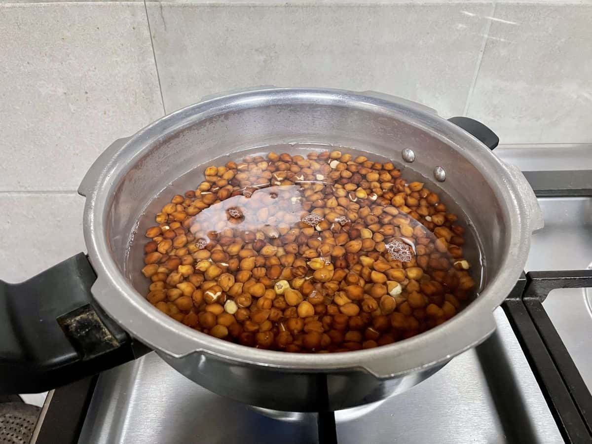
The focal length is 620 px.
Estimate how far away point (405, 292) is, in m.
0.397
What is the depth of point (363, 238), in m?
0.428
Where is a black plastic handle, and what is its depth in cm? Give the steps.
Position in the image: (477, 130)
Edge pixels: (450, 117), (498, 143)
Size in the image = √((498 - 450)² + (143 - 117)²) = 55 px
Actual size ≈ 3.9 cm
Distance = focal length × actual size / size in the image = 620 × 3.9 / 55 = 44.0 cm
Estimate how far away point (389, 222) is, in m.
0.442
